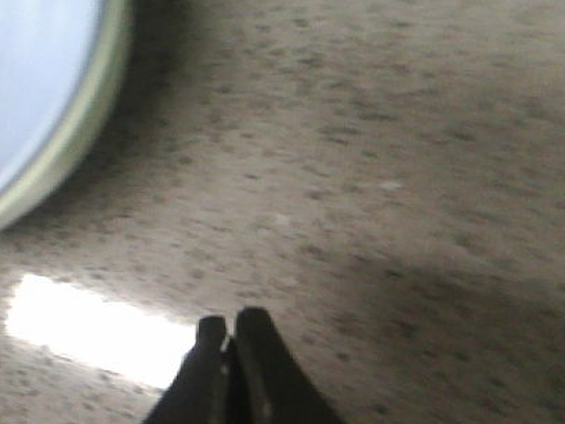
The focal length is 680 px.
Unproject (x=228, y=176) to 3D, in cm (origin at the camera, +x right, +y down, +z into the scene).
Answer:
(-1.6, -1.0, 19.7)

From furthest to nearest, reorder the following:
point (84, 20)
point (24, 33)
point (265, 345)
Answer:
point (24, 33) → point (84, 20) → point (265, 345)

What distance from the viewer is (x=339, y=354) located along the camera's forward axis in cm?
19.0

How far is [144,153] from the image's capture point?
0.656 ft

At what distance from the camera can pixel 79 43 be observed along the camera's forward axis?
0.144m

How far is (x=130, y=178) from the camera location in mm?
200

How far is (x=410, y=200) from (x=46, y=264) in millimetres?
108

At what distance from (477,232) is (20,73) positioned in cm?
13.3

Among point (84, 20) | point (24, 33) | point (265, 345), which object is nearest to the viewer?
point (265, 345)

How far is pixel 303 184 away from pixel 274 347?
0.099 metres

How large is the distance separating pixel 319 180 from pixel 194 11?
0.210ft

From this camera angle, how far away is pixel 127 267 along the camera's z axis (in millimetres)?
198

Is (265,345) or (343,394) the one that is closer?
(265,345)

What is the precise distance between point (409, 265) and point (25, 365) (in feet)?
0.376

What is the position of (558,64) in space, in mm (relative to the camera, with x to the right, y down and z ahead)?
(75, -40, 191)

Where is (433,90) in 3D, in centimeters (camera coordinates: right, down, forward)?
(4.2, -3.4, 19.4)

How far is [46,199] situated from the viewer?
0.202 meters

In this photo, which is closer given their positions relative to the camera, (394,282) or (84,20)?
(84,20)

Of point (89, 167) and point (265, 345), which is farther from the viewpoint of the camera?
point (89, 167)

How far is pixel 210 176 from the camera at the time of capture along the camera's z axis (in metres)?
0.198

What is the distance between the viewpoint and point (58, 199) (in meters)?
0.201

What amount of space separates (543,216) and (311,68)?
0.245 ft

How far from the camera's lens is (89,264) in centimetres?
19.9
